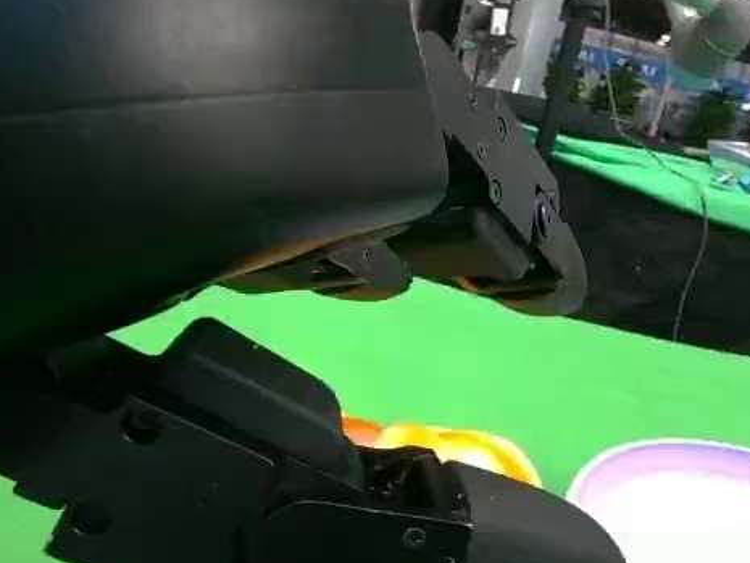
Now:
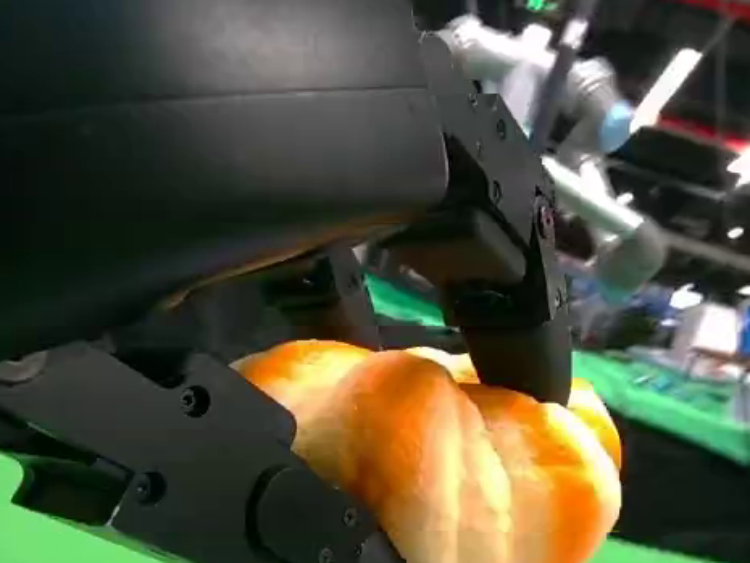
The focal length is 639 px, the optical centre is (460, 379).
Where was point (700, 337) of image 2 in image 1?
out of view
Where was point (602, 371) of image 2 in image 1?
[680, 173]
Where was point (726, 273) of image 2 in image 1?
out of view
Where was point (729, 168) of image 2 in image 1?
out of view
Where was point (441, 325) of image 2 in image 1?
hidden
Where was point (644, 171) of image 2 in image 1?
out of view
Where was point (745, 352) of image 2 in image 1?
out of view
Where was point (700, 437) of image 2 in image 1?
out of view
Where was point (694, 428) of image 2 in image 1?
out of view
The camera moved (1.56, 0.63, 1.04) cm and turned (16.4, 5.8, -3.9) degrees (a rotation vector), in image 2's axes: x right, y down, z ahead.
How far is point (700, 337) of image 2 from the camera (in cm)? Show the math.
In image 1: out of view, so can't triangulate
Depth ≈ 211.0 cm
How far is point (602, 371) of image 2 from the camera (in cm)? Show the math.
In image 1: (680, 173)
Lens distortion: small
Without the rotation = (680, 173) rotated by (-16.4, -5.8, 3.9) degrees = (608, 378)
Shift in y = 378 - 371 = 7 px, too small to triangulate
Depth ≈ 97.6 cm
